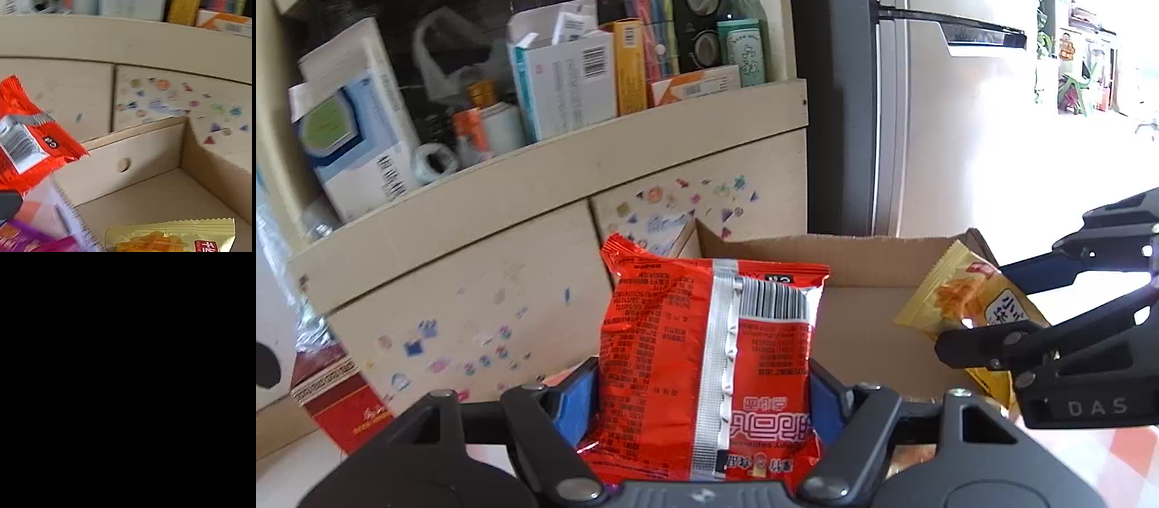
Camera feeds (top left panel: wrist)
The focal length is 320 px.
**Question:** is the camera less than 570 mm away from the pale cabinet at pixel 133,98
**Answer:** Yes

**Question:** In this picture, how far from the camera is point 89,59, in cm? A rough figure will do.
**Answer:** Around 41 cm

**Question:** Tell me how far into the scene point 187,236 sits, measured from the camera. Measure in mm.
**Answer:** Around 134 mm

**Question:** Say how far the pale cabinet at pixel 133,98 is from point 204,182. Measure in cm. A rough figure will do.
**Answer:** Around 14 cm

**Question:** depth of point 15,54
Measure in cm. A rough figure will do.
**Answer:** Around 42 cm

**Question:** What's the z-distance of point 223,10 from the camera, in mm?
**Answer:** Around 423 mm

